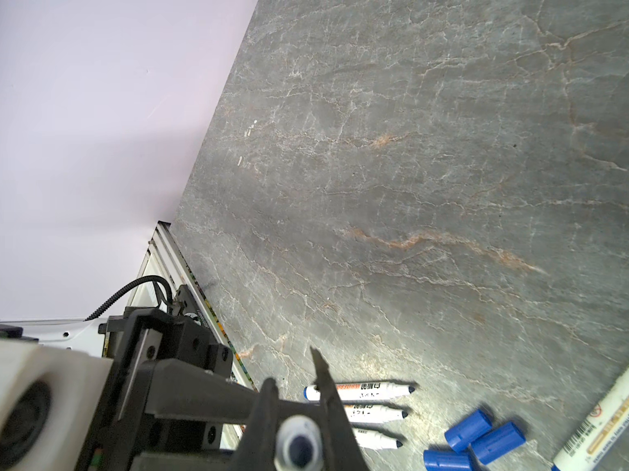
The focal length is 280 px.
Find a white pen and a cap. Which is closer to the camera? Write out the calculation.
White pen: pixel (366, 391), depth ≈ 26.4 cm
Cap: pixel (505, 438), depth ≈ 19.4 cm
Depths: 19.4 < 26.4
Closer: cap
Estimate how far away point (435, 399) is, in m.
0.236
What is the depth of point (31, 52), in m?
0.434
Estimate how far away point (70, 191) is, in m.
0.552
